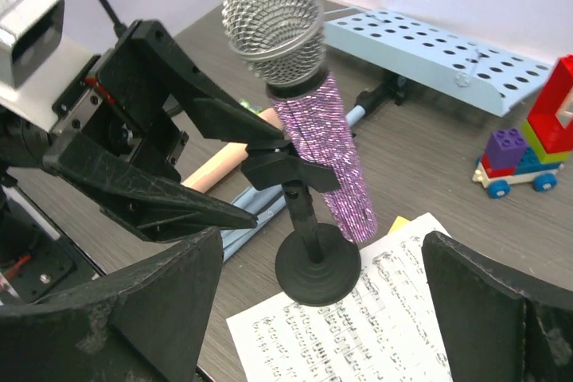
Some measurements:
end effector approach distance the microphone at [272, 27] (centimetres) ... 7.7
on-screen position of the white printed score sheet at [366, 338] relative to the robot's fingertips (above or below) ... below
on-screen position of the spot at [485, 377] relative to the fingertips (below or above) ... below
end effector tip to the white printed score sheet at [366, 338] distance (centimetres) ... 28.5
